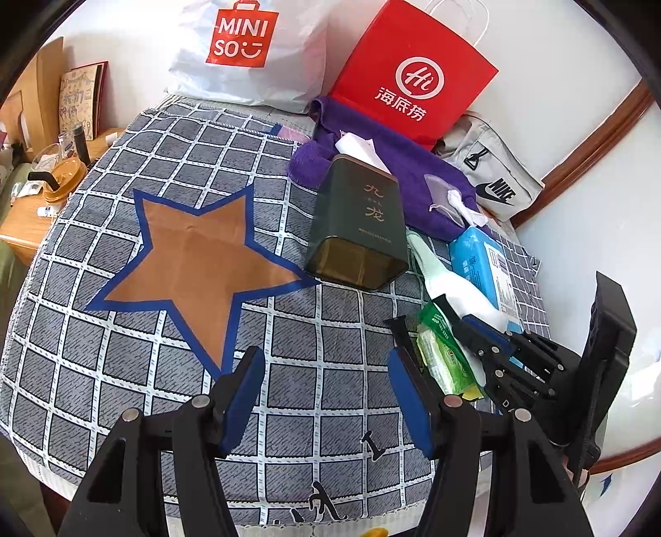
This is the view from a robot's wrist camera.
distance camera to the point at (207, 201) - 0.22 m
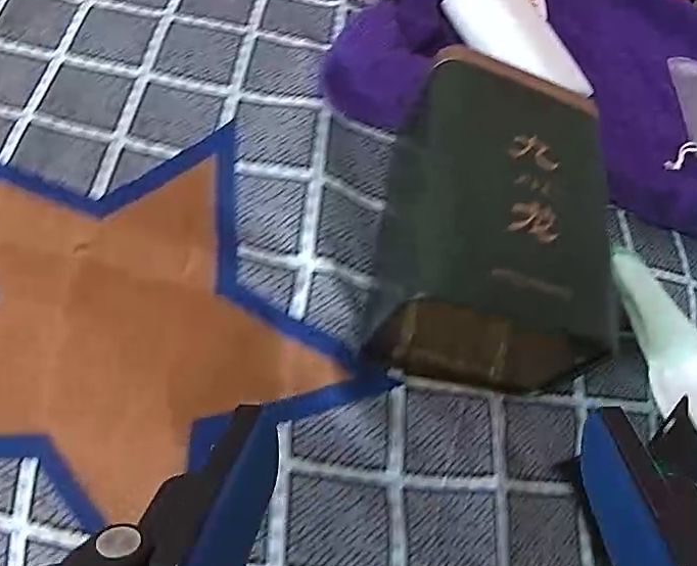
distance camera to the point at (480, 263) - 0.20 m
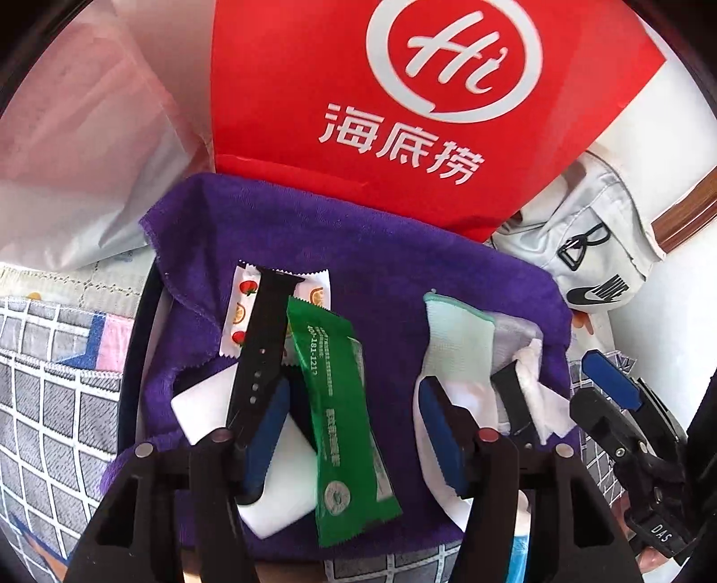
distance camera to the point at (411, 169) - 0.15 m
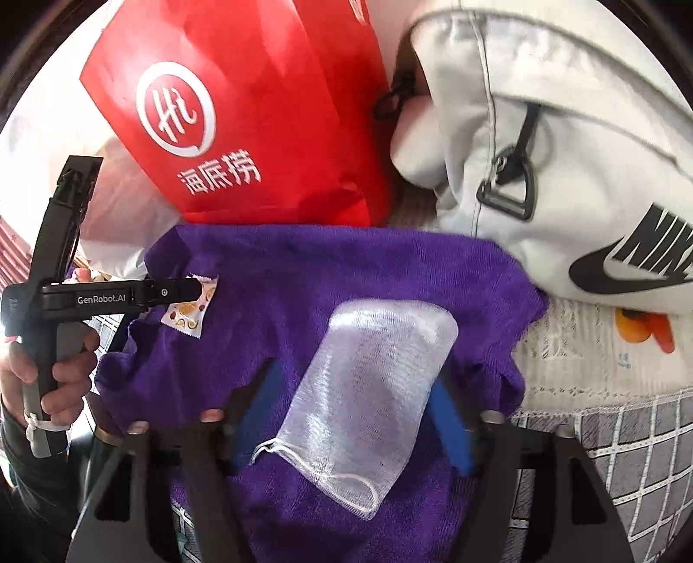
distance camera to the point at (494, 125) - 0.10 m
